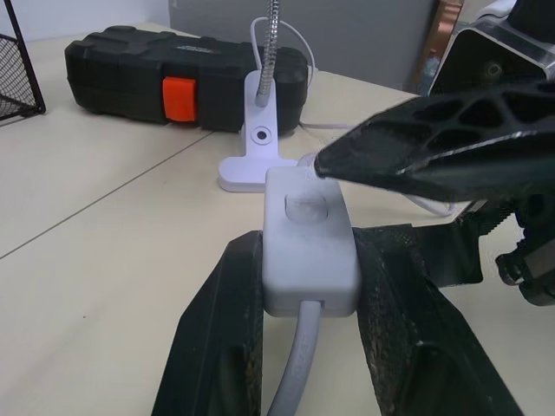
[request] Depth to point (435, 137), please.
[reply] The camera is 2.5 inches from point (435, 137).
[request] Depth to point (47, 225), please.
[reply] The camera is 9.1 inches from point (47, 225).
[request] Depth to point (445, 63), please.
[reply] The camera is 5.6 inches from point (445, 63).
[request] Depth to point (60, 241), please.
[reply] The camera is 8.7 inches from point (60, 241).
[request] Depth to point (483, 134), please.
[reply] The camera is 2.4 inches from point (483, 134).
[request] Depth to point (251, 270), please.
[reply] The camera is 2.9 inches from point (251, 270).
